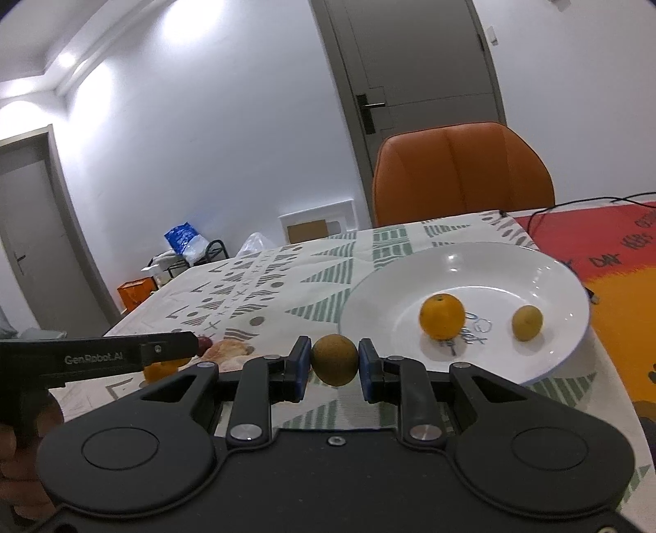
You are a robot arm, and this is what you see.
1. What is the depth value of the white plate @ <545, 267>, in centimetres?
around 23.6 centimetres
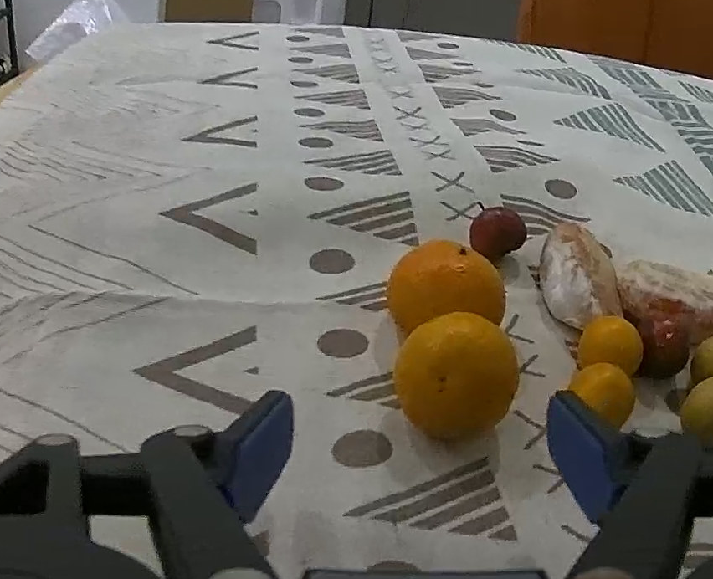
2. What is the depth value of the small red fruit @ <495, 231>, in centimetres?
around 26.4 centimetres
